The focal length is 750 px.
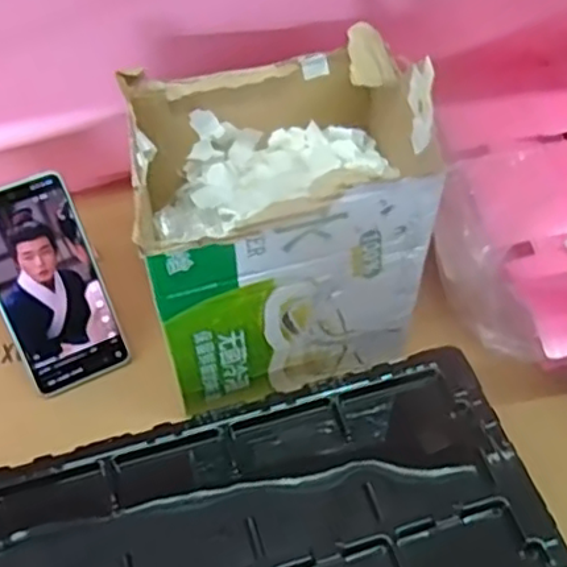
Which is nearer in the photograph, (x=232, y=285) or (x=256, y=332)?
(x=232, y=285)

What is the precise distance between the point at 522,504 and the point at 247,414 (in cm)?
19.7

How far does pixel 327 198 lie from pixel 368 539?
8.71 inches

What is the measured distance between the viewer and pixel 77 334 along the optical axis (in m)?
0.60

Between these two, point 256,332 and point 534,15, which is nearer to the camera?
point 256,332

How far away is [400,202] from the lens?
455mm

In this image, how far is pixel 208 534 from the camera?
1.634 ft

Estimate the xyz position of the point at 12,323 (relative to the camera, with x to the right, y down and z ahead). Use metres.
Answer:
(-0.210, 0.031, 0.577)

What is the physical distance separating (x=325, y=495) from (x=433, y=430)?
9.9cm

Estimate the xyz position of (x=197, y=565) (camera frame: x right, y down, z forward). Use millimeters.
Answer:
(-56, 184, 486)

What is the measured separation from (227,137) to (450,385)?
0.807 ft

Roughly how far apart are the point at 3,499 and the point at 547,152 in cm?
49.9

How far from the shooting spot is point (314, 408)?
551 mm

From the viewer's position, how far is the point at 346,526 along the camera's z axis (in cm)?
49.3

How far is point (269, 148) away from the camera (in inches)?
21.95

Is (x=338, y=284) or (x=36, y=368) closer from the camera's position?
(x=338, y=284)

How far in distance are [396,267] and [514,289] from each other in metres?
0.12

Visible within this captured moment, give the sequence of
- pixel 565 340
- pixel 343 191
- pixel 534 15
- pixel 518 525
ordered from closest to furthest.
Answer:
pixel 343 191
pixel 518 525
pixel 565 340
pixel 534 15

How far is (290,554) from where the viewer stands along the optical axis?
1.593ft

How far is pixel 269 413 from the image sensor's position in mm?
538

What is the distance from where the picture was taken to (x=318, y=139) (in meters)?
0.55

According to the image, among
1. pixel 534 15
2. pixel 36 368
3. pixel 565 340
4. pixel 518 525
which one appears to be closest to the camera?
pixel 518 525

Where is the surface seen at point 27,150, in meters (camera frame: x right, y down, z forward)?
(-0.219, -0.113, 0.638)
